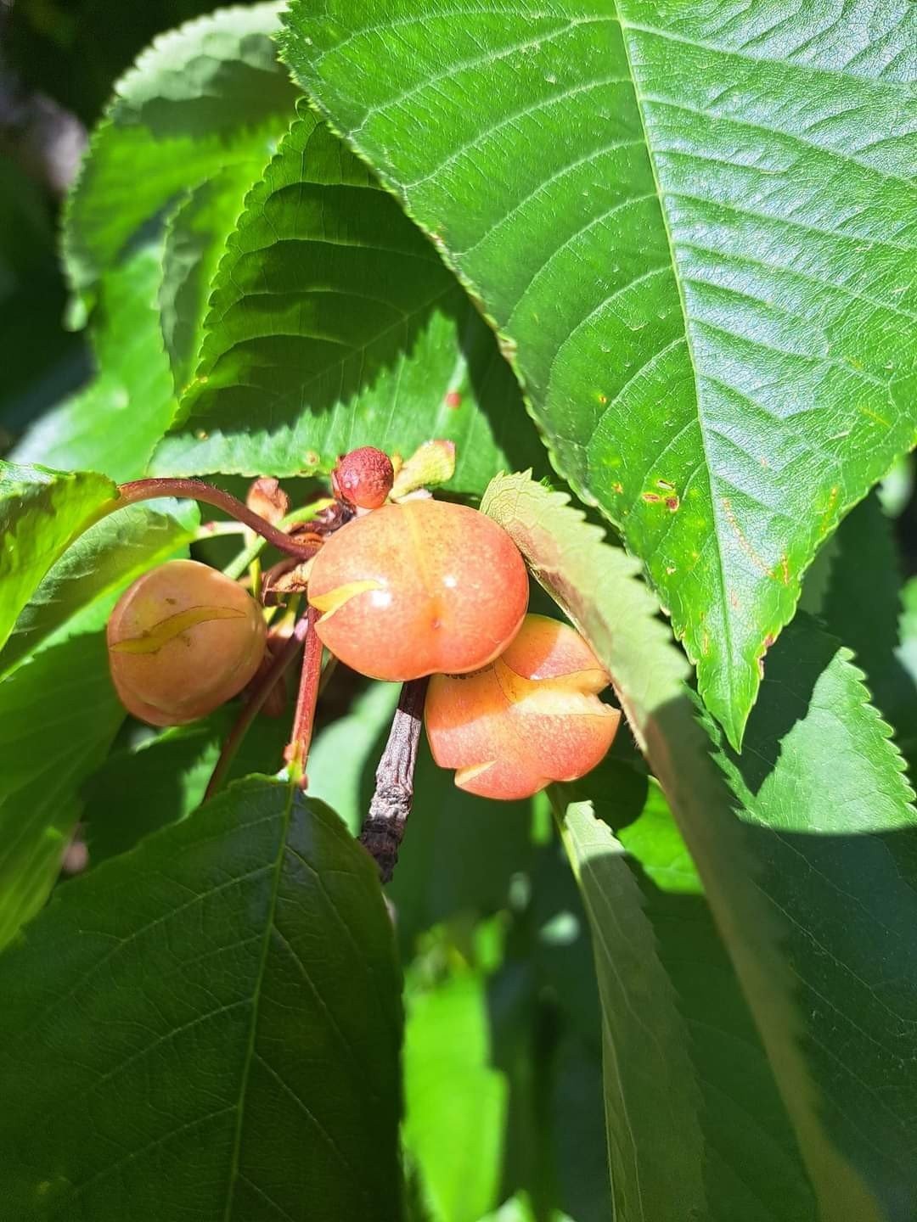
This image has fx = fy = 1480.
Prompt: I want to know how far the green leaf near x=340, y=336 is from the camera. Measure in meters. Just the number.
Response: 0.174

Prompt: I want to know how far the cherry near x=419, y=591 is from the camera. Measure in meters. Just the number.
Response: 0.140

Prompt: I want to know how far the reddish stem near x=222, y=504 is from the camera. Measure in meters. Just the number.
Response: 0.160

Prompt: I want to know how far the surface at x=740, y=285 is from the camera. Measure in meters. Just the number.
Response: 0.143

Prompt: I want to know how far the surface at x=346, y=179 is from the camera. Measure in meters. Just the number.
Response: 0.163

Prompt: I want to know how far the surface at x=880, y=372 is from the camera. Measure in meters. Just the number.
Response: 0.141

